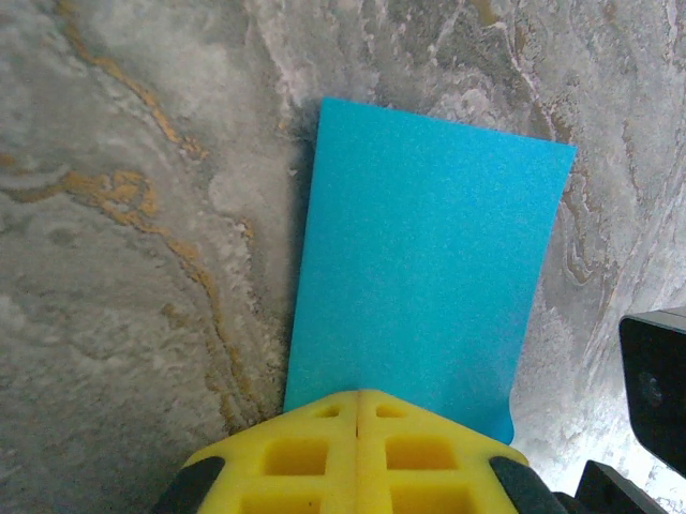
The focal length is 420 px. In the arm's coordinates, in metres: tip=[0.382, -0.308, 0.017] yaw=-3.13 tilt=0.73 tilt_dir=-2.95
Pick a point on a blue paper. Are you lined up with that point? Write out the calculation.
Blue paper: pixel (432, 211)
Where the gripper would land, going straight down: (351, 413)
Gap right in the picture: about 0.017 m
Gap up in the picture: about 0.044 m
Picture right, in the arm's axes = (cos(yaw), sin(yaw)) = (cos(-3.13), sin(-3.13)) = (-1.000, -0.012)
Picture up, in the arm's axes = (-sin(yaw), cos(yaw)) = (0.012, -1.000)
Move = gap right * picture right + gap up * picture up = 0.017 * (-1.000, -0.012) + 0.044 * (0.012, -1.000) = (-0.016, -0.044) m
Target = tip + move = (0.382, -0.308) + (-0.016, -0.044) = (0.366, -0.352) m
Distance to move = sqrt((-0.016)^2 + (-0.044)^2) = 0.047 m
Lined up (within 0.02 m)? 0.047 >= 0.02, so no
